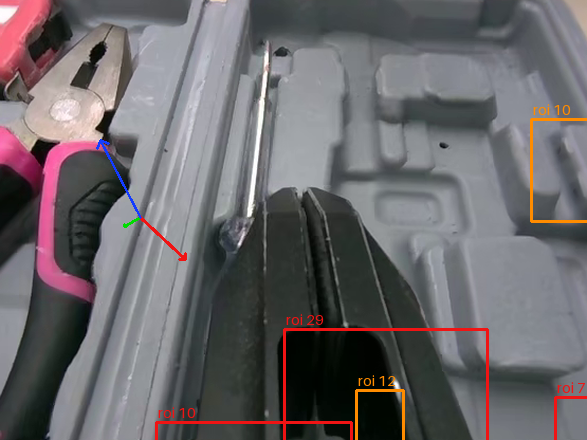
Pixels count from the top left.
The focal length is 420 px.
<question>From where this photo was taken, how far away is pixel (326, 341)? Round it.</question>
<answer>0.06 meters.</answer>
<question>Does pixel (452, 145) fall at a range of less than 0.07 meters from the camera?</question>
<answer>No.</answer>
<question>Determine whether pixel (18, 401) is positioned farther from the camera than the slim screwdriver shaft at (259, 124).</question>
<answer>No.</answer>
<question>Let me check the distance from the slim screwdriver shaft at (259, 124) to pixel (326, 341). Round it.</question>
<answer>0.08 meters.</answer>
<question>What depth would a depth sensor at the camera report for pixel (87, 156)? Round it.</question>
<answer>0.11 meters.</answer>
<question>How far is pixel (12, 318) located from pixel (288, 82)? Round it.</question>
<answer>0.10 meters.</answer>
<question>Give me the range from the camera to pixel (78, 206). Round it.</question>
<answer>0.10 meters.</answer>
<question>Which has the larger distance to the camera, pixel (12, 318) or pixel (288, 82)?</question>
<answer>Pixel (288, 82).</answer>
